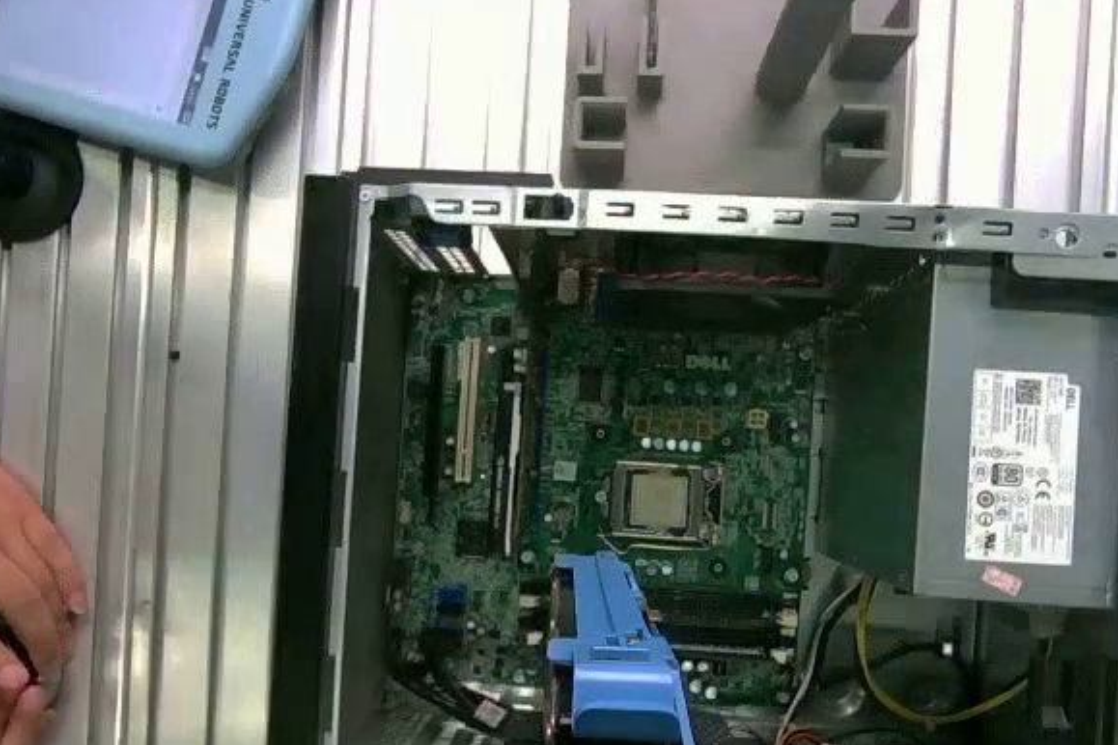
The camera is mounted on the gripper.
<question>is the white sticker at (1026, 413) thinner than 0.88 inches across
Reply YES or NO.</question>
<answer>NO</answer>
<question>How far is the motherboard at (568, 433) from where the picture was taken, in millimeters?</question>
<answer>468 millimeters.</answer>
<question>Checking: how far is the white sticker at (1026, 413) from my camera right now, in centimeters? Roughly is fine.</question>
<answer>It's about 31 centimeters away.</answer>
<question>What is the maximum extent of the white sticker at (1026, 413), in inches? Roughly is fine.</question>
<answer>I'd put the white sticker at (1026, 413) at 3 inches.</answer>
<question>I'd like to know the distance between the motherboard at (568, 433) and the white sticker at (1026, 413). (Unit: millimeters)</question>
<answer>~243 millimeters</answer>
